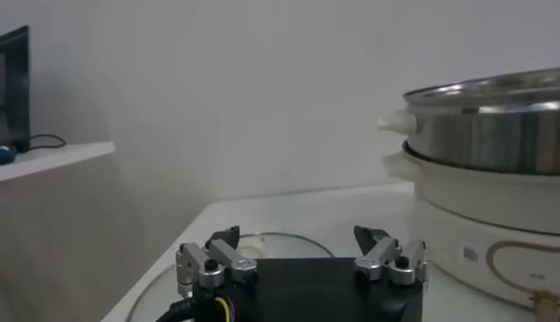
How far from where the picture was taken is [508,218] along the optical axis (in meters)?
0.263

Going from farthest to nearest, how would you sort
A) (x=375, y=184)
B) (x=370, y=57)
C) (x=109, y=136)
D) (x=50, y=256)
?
(x=50, y=256) → (x=109, y=136) → (x=375, y=184) → (x=370, y=57)

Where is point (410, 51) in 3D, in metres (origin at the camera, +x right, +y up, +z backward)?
(0.269, 0.236, -0.600)

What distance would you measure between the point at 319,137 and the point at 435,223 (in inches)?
14.81

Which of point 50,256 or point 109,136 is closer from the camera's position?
point 109,136

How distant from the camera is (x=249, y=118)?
68.8cm

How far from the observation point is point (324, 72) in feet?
2.088

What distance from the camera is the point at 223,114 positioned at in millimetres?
694

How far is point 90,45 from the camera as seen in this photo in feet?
2.273

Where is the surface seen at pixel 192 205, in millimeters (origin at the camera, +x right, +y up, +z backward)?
(-241, -111, -772)

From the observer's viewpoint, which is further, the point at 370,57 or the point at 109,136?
the point at 109,136

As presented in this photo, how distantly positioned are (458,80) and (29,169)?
770 millimetres

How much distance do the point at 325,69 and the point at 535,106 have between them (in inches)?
17.74

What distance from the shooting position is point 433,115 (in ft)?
0.987

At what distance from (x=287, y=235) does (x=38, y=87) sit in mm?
760

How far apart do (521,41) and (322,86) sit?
0.402 meters

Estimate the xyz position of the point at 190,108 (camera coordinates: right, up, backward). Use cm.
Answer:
(-22.6, 13.4, -70.1)

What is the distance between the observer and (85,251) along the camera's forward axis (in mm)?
868

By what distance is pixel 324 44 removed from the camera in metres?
0.620

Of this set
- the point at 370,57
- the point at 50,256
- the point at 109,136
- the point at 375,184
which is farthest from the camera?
the point at 50,256

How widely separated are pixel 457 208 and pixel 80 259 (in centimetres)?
102.5

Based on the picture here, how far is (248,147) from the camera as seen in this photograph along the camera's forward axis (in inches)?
27.88

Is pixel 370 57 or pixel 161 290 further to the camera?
pixel 370 57
